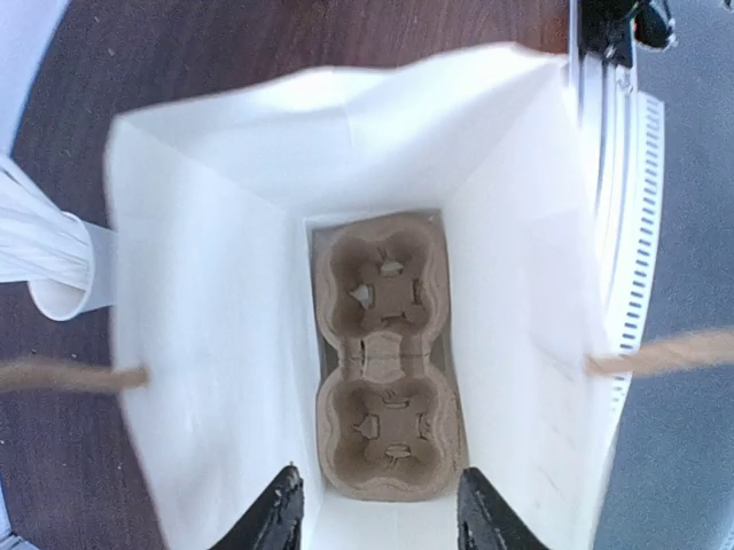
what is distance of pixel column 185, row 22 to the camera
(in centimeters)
That's 34.1 centimeters.

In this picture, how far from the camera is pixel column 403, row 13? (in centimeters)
It's about 33.5 centimeters away.

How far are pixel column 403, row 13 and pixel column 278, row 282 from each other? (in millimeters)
Roughly 321 millimeters.

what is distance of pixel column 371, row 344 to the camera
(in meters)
I'd estimate 0.278 meters.

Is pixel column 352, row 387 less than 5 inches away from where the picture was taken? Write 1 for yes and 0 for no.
0

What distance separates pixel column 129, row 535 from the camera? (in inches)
Pixel column 129, row 535 sits about 14.2 inches away.

